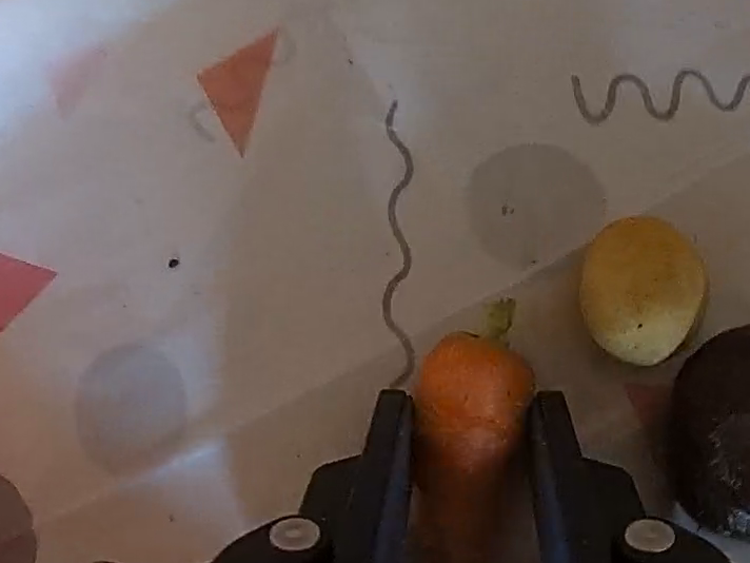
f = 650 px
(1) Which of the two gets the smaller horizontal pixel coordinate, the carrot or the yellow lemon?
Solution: the carrot
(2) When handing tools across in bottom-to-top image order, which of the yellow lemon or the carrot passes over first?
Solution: the carrot
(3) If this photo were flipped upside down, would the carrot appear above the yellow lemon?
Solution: yes
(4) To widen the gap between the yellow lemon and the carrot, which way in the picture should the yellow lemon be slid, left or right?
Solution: right
